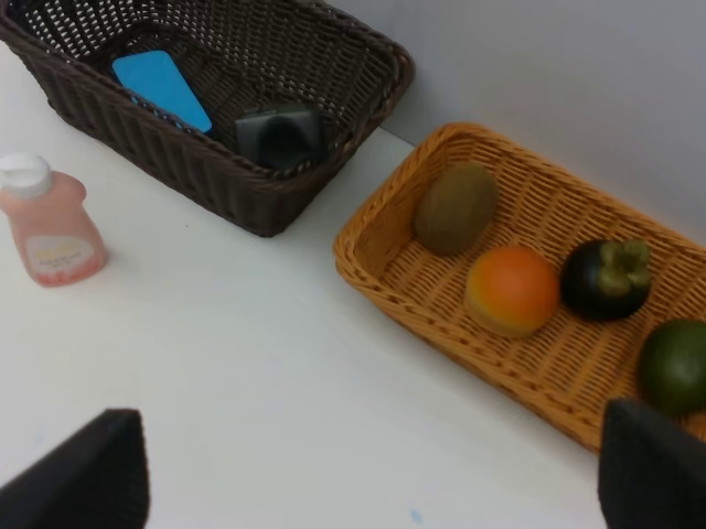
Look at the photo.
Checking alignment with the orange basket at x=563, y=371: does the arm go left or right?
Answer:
right
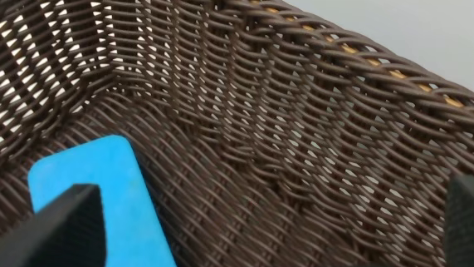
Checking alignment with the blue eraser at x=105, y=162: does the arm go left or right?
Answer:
left
